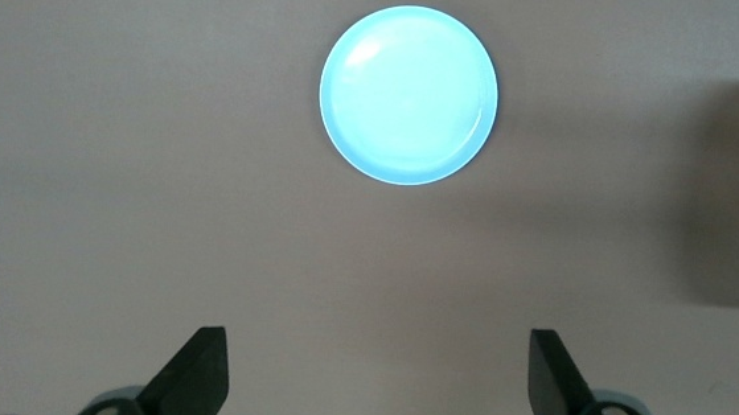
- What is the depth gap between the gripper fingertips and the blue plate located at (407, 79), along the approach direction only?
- Around 0.39 meters forward.
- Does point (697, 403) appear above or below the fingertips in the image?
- In the image, point (697, 403) is below the fingertips.
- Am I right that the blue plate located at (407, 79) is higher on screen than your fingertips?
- Yes.
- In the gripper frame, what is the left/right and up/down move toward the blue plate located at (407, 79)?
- It's 0.01 meters right and 0.12 meters up in the gripper's frame.
